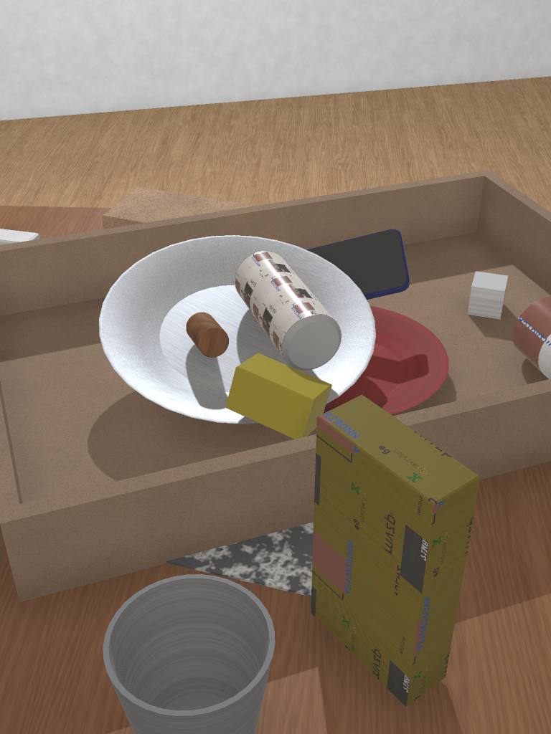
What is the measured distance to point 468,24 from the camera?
4.11 meters

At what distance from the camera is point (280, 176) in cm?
332.5

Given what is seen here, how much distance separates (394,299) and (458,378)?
0.497 ft

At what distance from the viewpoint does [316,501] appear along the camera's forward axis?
52.9cm

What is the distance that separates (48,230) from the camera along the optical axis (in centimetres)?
107.5

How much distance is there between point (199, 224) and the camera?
928 mm

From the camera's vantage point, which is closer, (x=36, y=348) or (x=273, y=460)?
(x=273, y=460)

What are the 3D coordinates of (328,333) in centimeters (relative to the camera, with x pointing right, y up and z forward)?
(4.4, 2.7, 72.2)

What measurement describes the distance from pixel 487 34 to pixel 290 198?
168.6 cm

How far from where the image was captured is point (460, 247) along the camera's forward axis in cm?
102.9

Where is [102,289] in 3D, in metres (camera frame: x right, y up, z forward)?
(-0.183, 0.082, 0.929)

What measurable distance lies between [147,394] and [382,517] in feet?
0.98

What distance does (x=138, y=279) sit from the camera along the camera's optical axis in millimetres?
826

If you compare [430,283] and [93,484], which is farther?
[430,283]

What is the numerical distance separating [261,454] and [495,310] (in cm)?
38.3

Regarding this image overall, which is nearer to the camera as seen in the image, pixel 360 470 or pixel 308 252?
pixel 360 470

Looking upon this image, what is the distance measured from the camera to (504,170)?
3373 mm
